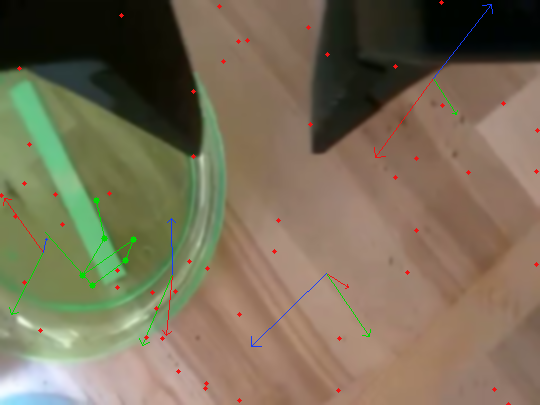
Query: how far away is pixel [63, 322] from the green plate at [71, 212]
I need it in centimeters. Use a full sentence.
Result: The Euclidean distance from the green plate at [71, 212] to pixel [63, 322] measures 5.5 centimeters.
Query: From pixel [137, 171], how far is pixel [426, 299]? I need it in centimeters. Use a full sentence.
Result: The Euclidean distance from pixel [137, 171] to pixel [426, 299] measures 14.2 centimeters.
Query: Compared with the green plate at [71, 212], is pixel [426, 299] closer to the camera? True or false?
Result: True
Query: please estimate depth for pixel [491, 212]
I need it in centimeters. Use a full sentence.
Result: Pixel [491, 212] is at a depth of 14.8 centimeters.
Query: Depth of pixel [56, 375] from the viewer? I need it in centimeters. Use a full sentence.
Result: The camera sees pixel [56, 375] at a depth of 18.6 centimeters.
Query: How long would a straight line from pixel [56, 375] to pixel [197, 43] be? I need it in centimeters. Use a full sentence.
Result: In the real scene, pixel [56, 375] and pixel [197, 43] are separated by 17.4 centimeters, point to point.
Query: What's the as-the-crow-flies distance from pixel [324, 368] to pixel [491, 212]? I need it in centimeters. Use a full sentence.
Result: The Euclidean distance from pixel [324, 368] to pixel [491, 212] measures 10.0 centimeters.
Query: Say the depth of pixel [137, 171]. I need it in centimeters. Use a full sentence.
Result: The photo places pixel [137, 171] at a depth of 17.2 centimeters.
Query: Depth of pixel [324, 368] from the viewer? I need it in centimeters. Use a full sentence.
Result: From where the picture was taken, pixel [324, 368] is about 16.4 centimeters away.
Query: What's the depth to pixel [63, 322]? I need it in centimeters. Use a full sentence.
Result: The camera sees pixel [63, 322] at a depth of 18.3 centimeters.
